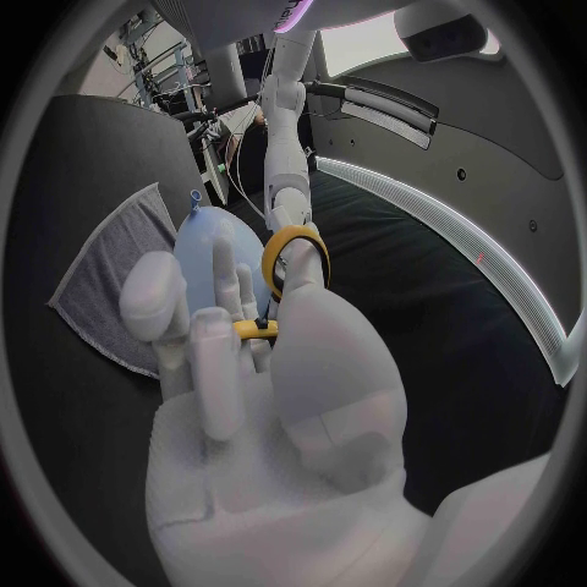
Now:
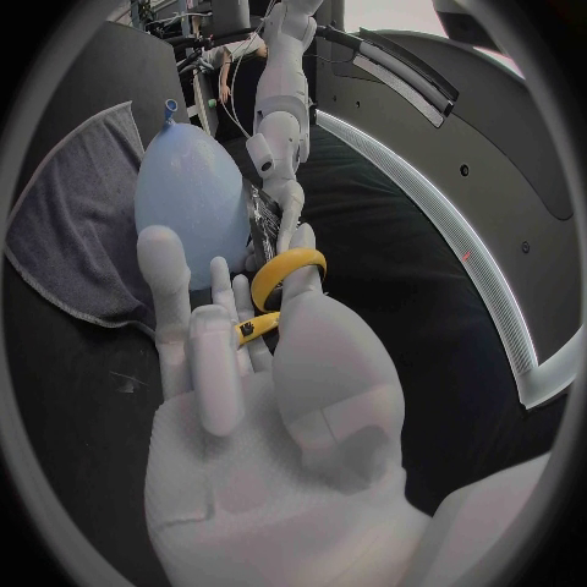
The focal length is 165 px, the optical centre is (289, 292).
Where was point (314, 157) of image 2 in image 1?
[320, 201]
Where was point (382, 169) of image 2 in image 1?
[384, 198]
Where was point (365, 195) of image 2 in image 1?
[372, 227]
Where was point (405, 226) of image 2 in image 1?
[415, 248]
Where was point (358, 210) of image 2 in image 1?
[368, 244]
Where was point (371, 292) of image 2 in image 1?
[391, 322]
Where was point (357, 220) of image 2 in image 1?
[369, 254]
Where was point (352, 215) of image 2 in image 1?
[363, 251]
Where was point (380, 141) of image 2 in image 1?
[379, 171]
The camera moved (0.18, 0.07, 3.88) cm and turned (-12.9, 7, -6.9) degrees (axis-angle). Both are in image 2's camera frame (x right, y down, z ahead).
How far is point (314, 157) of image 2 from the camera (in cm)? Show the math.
In image 1: (320, 201)
Lens distortion: too large to triangulate
Depth by eye: about 160.4 cm
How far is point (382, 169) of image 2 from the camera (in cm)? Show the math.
In image 1: (384, 198)
Lens distortion: too large to triangulate
Depth by eye: about 142.9 cm
